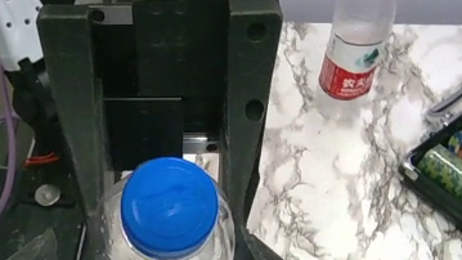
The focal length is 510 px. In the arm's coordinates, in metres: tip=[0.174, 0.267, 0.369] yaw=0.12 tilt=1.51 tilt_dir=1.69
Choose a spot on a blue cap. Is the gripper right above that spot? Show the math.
Blue cap: pixel (170, 196)
Going straight down, the gripper lands at: (146, 247)
Error right in the image ≈ 0.008 m
Error up in the image ≈ 0.012 m
Image right, in the arm's axes = (cos(yaw), sin(yaw)) = (cos(0.12), sin(0.12)) = (0.993, 0.120)
Image up, in the arm's axes = (-sin(yaw), cos(yaw)) = (-0.120, 0.993)
Move = error right × image right + error up × image up = 0.008 × (0.993, 0.120) + 0.012 × (-0.120, 0.993) = (0.007, 0.013) m
Target = tip + move = (0.174, 0.267) + (0.007, 0.013) = (0.181, 0.280) m
Length of the move = √(0.007² + 0.013²) = 0.015 m
Lined up (within 0.02 m)? 0.015 < 0.02, so yes
